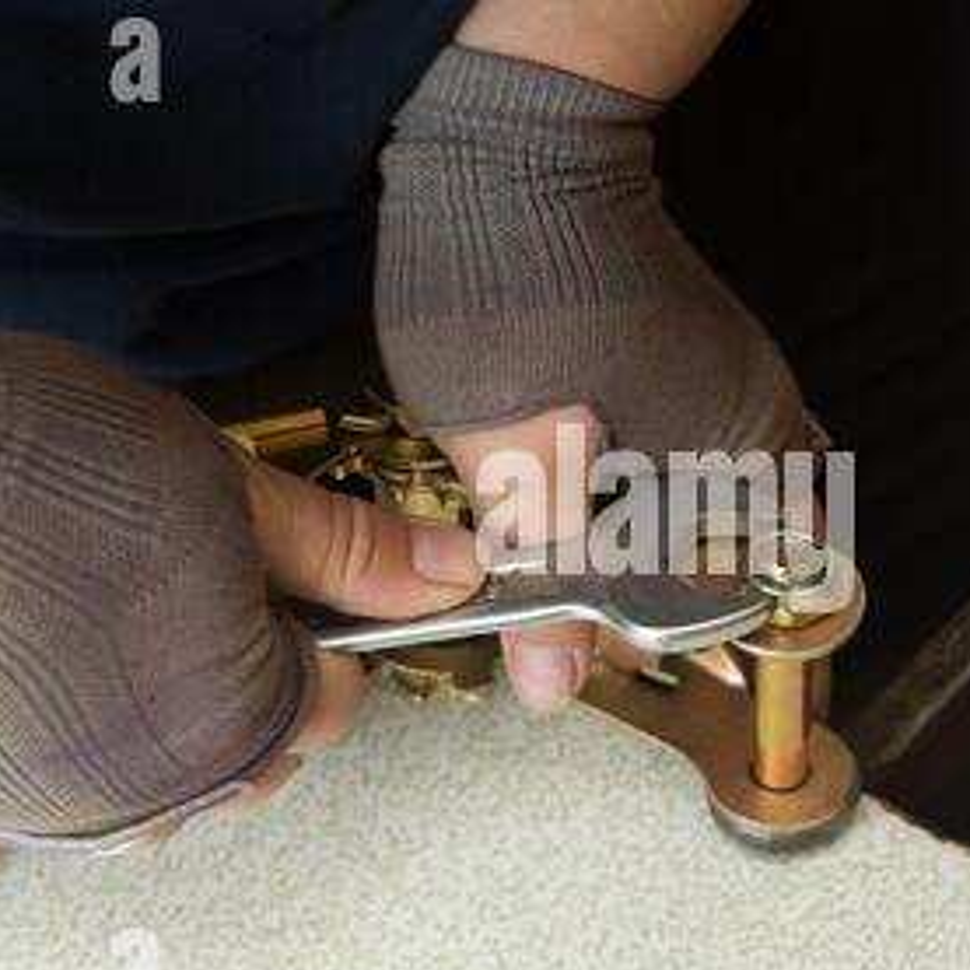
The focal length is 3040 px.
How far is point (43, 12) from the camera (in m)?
0.67
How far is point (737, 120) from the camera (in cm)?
79.6
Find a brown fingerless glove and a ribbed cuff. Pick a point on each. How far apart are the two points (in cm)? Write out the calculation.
Brown fingerless glove: pixel (558, 271), depth: about 70.0 cm
Ribbed cuff: pixel (523, 96), depth: about 70.0 cm
Gap in the image plane: about 4.1 cm
Depth gap = 70.0 - 70.0 = 0.0 cm
Total distance = sqrt(gap in the image plane^2 + depth gap^2) = sqrt(4.1^2 + 0.0^2) = 4.1 cm
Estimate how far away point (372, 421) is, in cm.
72.3
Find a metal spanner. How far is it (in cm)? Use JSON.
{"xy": [569, 604], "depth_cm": 66.3}
